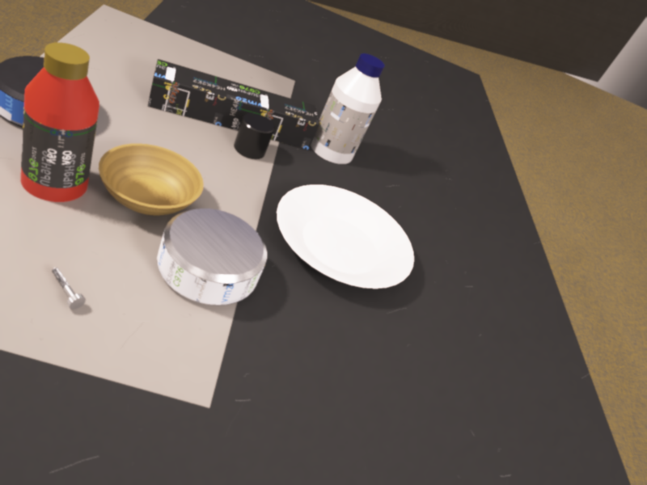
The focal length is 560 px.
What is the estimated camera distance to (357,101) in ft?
2.081

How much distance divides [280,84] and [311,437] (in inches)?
20.90

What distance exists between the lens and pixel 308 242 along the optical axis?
1.804 ft

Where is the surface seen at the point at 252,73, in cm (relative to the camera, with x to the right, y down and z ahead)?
(-9.8, -23.3, 77.8)

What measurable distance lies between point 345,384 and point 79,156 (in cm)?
27.9

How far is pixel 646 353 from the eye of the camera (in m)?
2.221

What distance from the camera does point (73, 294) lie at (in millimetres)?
400

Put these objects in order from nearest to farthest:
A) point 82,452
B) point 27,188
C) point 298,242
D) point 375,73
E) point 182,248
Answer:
point 82,452 → point 182,248 → point 27,188 → point 298,242 → point 375,73

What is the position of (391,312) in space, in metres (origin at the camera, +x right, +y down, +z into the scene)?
(0.064, 0.065, 0.527)

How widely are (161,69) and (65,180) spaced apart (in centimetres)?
21.2

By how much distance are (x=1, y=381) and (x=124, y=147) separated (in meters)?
0.240

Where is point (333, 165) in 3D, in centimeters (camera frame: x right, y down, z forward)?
(1.2, -9.3, 68.2)

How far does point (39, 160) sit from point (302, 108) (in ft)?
1.051

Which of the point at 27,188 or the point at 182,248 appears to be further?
the point at 27,188

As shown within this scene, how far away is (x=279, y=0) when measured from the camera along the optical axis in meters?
1.040

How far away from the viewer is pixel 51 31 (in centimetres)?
231.4

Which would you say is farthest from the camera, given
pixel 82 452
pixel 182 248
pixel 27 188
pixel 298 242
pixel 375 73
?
pixel 375 73

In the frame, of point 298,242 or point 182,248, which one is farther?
point 298,242

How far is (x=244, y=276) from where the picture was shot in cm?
44.1

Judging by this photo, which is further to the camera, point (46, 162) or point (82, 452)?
point (46, 162)

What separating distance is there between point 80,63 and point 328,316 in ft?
0.912

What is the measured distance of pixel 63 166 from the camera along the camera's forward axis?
44.8cm

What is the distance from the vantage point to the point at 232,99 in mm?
628
